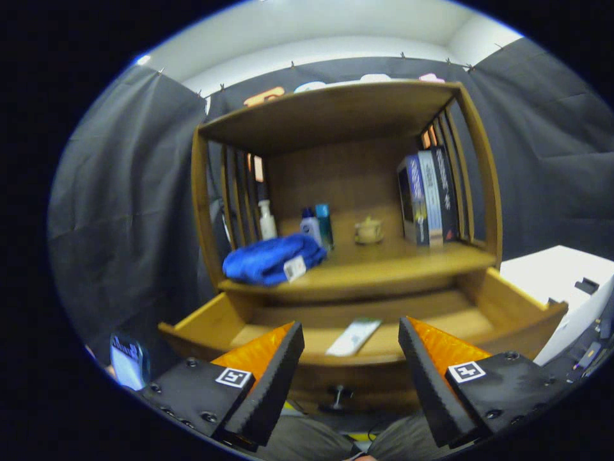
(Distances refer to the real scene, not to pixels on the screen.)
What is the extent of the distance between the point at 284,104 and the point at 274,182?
0.41 meters

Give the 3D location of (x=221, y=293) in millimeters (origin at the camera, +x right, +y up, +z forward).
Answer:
(-195, -153, 418)

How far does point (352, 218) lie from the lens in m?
0.70

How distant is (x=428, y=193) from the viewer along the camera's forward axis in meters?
0.44

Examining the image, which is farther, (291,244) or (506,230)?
(506,230)

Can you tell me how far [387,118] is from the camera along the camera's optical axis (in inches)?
18.01

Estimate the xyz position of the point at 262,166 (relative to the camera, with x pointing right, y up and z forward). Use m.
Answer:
(-0.173, 0.269, 0.733)

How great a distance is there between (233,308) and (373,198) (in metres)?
0.57

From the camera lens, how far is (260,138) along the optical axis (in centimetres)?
54.2

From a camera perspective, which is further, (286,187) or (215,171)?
(215,171)

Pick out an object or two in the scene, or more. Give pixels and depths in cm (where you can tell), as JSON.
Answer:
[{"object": "white box", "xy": [565, 289]}, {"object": "white pump bottle", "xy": [267, 221], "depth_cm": 65.5}, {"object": "countertop", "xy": [396, 266], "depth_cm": 36.5}, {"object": "small cup", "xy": [369, 230], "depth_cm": 59.6}, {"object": "blue folded towel", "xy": [272, 257], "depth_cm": 37.8}]

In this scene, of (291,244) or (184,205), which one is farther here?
(184,205)

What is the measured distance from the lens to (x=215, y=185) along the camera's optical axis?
1267 millimetres

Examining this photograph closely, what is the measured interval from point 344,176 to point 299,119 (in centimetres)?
30.2

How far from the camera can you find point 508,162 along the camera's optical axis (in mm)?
782

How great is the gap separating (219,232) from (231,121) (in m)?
0.98

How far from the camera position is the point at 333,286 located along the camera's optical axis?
345 mm

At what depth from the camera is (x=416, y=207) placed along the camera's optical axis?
1.494 ft
